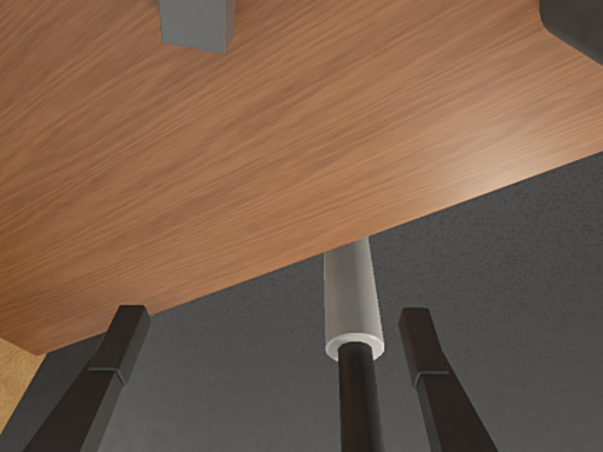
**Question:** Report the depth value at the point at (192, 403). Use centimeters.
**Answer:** Somewhere near 225.8 cm.

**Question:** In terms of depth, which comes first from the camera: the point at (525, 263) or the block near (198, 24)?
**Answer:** The block near (198, 24) is closer to the camera.

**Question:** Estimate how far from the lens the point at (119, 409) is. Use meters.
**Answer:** 2.349 m, roughly.

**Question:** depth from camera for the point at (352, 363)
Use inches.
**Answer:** It's roughly 21.0 in from the lens.

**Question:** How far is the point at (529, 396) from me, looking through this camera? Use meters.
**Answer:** It's 2.069 m away.

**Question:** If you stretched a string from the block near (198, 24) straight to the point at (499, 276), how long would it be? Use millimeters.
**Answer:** About 1449 mm.

